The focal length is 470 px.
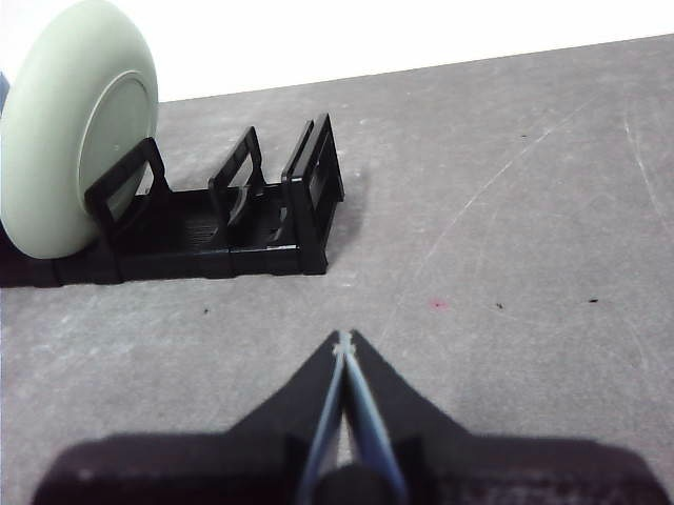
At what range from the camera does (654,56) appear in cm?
60.4

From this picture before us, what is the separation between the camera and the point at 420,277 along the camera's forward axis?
327 millimetres

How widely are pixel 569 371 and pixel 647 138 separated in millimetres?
293

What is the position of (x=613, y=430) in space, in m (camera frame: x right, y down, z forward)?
(0.123, 0.082, 0.218)

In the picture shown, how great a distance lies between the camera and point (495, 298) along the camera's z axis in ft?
0.981

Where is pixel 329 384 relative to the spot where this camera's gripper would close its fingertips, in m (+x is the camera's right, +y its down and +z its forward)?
(-0.003, 0.001, -0.038)

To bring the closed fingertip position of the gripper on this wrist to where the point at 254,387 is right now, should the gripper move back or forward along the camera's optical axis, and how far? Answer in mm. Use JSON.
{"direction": "forward", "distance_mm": 138}

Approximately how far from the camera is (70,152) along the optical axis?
0.305m

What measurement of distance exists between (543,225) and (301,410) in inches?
12.23

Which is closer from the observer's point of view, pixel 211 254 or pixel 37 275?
pixel 211 254

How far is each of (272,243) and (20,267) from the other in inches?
8.45

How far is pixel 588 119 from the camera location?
0.483m

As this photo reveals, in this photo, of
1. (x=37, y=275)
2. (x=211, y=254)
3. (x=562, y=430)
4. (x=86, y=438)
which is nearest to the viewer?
(x=562, y=430)

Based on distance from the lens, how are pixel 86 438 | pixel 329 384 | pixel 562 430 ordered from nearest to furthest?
1. pixel 329 384
2. pixel 562 430
3. pixel 86 438

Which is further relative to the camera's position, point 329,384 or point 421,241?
point 421,241

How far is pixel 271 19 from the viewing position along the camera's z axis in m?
0.712

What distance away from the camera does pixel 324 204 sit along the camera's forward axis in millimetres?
386

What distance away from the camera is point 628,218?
34.2cm

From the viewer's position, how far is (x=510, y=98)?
1.857 ft

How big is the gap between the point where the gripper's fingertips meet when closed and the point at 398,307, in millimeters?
176

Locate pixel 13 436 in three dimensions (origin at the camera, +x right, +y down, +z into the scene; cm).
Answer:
(-18.9, 10.5, 26.9)

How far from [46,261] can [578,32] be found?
72.1cm

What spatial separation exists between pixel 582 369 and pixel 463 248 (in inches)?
4.80

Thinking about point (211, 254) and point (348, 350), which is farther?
point (211, 254)

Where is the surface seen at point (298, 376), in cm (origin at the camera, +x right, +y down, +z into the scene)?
(-1.0, 2.6, 10.0)

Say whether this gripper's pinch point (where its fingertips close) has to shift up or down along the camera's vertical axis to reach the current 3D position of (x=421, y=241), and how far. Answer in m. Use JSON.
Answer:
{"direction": "up", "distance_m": 0.033}

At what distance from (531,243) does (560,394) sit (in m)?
0.128
